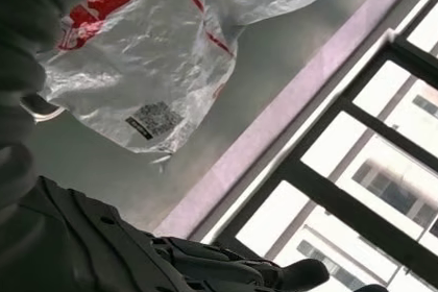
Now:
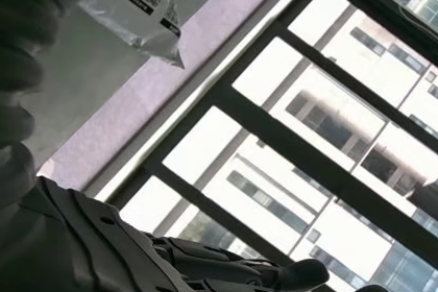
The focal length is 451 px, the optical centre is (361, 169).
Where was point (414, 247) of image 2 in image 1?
out of view
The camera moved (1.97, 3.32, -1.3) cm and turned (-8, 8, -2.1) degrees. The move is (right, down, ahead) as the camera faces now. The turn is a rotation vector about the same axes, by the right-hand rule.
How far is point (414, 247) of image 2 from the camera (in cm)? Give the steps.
In image 1: out of view, so can't triangulate
Depth by eye ≈ 290.1 cm
